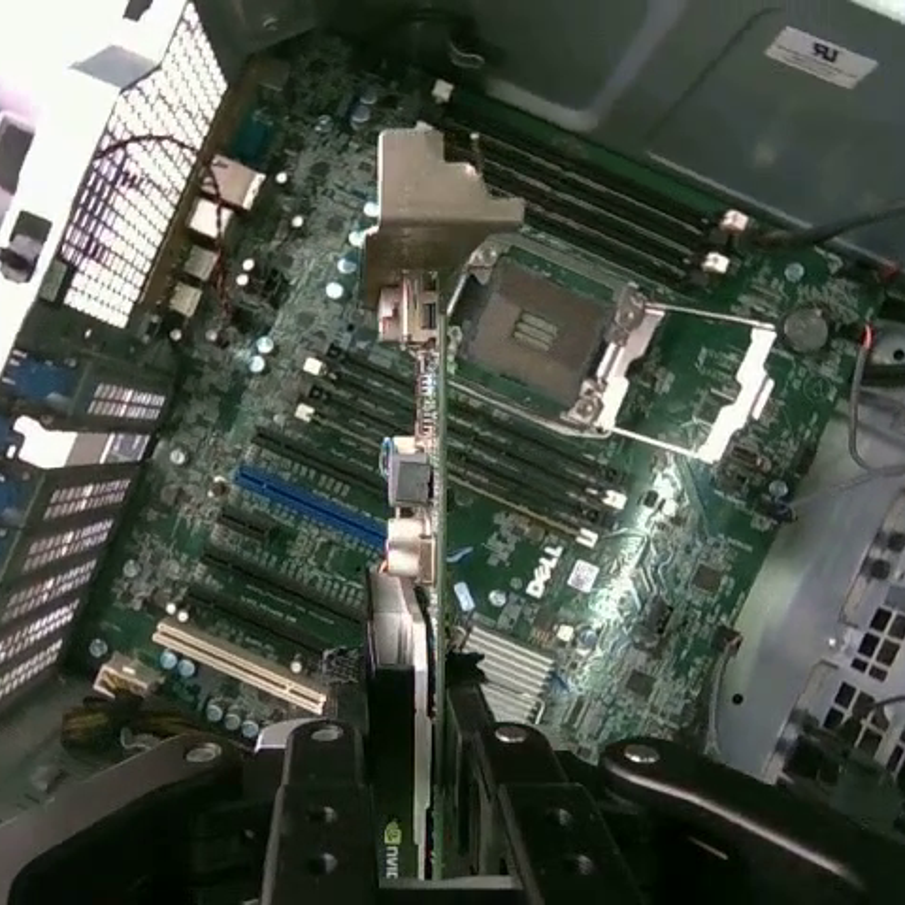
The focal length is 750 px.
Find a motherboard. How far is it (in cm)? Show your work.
Location: (647, 368)
Endpoints: (157, 340), (752, 578)
Span in the image = sqrt((752 - 157)^2 + (578 - 340)^2) = 641 px
Real span ≈ 29.9 cm
Depth = focal length * real span / span in the image = 750 * 29.9 / 641 = 35.0 cm
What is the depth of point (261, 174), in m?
0.317
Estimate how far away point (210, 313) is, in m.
0.346
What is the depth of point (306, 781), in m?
0.092
